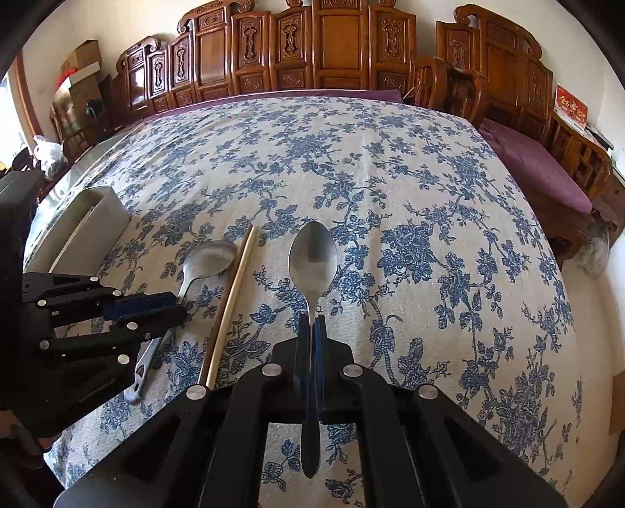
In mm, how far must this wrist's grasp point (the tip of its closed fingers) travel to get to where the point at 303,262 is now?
40

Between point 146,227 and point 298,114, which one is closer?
point 146,227

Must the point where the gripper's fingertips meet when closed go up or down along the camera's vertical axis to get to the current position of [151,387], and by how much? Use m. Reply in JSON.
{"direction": "down", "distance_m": 0.053}

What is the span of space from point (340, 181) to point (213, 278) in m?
0.16

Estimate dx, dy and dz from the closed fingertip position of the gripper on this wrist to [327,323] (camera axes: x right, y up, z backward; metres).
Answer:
(0.010, -0.003, -0.028)

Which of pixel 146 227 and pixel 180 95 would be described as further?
pixel 180 95

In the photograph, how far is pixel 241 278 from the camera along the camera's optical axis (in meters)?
0.18

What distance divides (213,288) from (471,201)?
27.9cm

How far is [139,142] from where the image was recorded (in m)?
0.45

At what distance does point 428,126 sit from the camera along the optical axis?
1.171 feet

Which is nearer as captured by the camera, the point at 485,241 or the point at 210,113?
the point at 485,241

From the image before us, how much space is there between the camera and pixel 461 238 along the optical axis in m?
0.19

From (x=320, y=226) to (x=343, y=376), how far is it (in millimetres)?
91

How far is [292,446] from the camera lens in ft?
0.36

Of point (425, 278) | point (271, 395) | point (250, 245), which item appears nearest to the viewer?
point (271, 395)

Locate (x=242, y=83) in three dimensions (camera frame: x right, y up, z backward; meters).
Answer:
(-0.363, 0.957, -0.976)

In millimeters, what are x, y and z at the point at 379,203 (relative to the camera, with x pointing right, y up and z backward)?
(68, 59, -225)

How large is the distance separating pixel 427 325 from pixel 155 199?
33.6 cm

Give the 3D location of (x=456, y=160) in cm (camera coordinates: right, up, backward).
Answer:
(21.3, 15.1, -28.2)

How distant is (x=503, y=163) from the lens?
483mm

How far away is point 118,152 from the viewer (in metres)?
0.44

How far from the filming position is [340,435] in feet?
0.37

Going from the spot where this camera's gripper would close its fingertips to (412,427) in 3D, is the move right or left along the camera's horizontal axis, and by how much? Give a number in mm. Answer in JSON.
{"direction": "right", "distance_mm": 32}

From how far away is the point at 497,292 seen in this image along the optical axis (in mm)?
157

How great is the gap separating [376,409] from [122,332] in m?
0.14

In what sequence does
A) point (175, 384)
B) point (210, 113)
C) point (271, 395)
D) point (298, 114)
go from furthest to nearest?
point (210, 113)
point (298, 114)
point (175, 384)
point (271, 395)

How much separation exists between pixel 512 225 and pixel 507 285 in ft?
0.31
